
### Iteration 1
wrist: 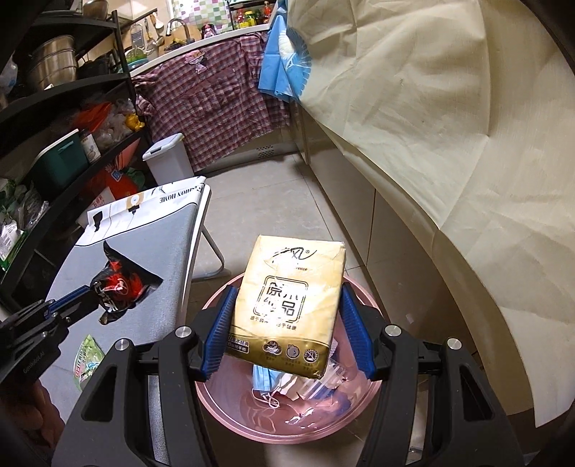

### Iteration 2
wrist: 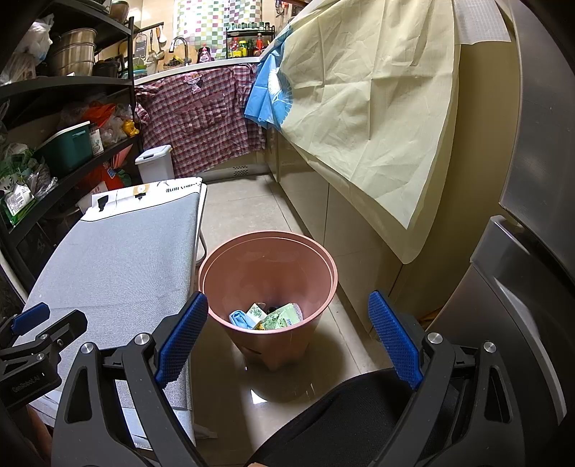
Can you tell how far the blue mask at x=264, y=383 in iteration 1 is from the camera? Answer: About 329 millimeters.
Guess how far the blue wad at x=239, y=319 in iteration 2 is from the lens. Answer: About 462 millimeters.
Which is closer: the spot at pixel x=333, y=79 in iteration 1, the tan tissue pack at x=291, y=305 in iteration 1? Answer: The tan tissue pack at x=291, y=305 in iteration 1.
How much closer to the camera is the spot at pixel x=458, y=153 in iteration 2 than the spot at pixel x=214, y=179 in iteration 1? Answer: 1052 millimeters.
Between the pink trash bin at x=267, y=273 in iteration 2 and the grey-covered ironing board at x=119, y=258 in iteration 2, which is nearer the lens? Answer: The grey-covered ironing board.
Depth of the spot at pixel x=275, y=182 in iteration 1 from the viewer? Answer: About 1085 millimeters.
